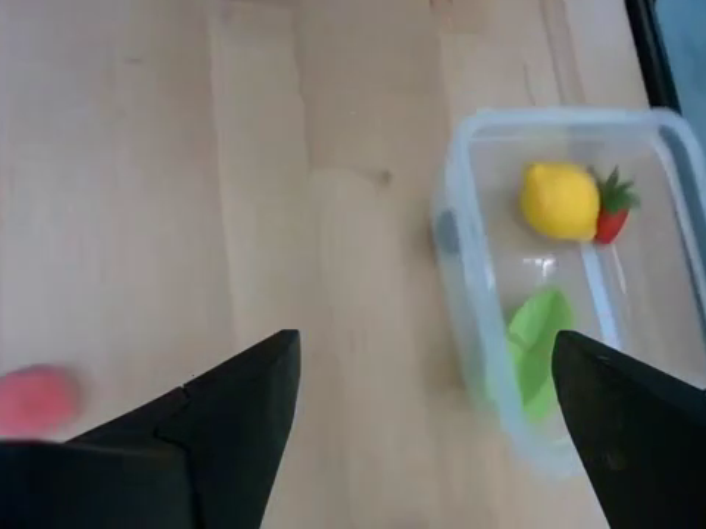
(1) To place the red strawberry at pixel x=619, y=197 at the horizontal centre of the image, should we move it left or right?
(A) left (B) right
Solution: A
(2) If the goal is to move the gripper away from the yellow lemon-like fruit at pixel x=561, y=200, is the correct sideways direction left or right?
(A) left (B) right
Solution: A
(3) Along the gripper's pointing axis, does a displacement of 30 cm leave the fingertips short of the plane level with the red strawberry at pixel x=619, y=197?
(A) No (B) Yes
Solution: A
